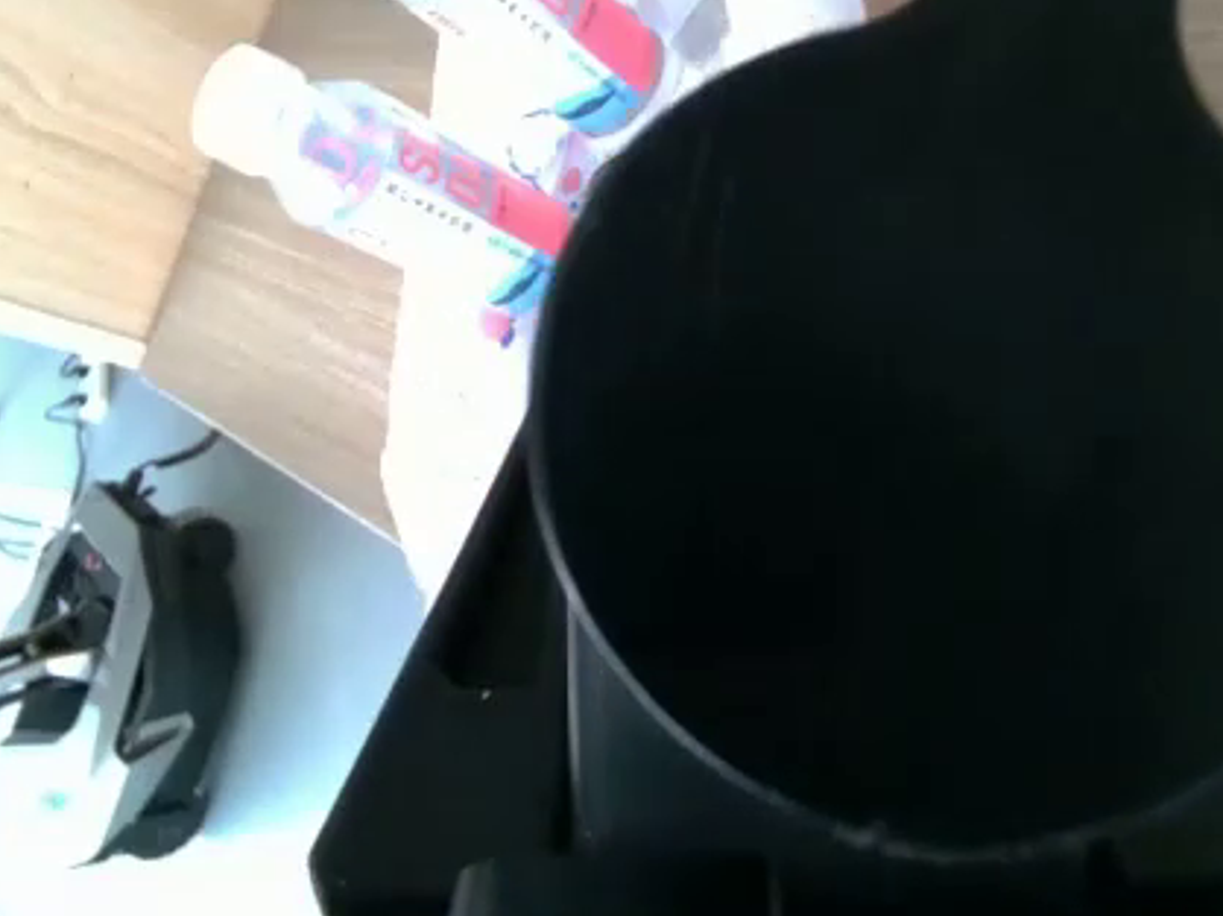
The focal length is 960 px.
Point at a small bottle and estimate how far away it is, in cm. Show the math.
Location: (375, 182)
Edges: (343, 238), (416, 115)
Size in the image = sqrt((416 - 343)**2 + (238 - 115)**2) = 143 px
Real size ~ 5.3 cm
Distance = focal length * real size / size in the image = 960 * 5.3 / 143 = 35.6 cm
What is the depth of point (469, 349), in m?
0.45
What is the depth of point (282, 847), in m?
1.51
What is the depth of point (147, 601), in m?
1.56
